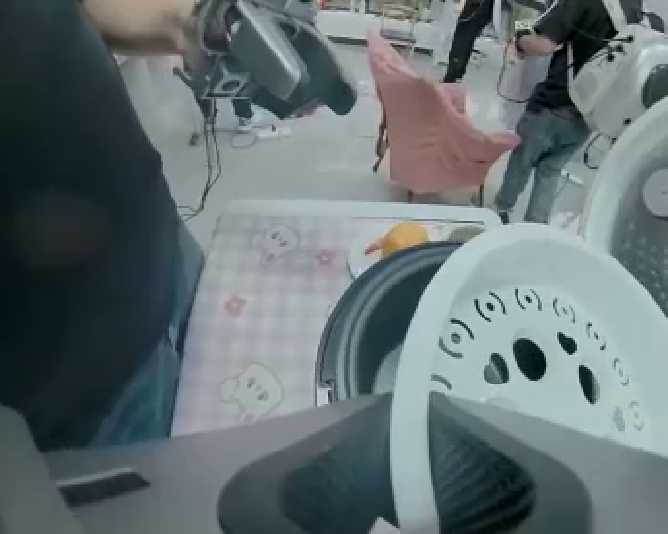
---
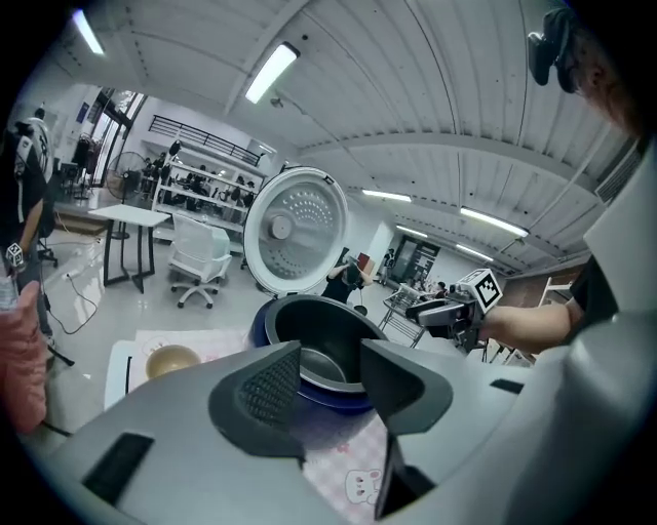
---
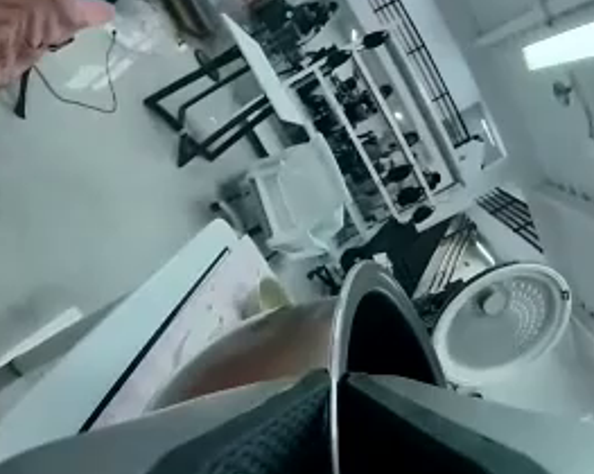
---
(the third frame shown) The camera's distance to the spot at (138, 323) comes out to thirty-four centimetres.
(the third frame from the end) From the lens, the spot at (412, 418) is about ten centimetres away.
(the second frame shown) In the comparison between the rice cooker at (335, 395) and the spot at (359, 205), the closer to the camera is the rice cooker at (335, 395).
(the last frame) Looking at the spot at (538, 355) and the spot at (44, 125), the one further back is the spot at (44, 125).
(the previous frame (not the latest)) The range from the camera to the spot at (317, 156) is three hundred thirty-four centimetres.
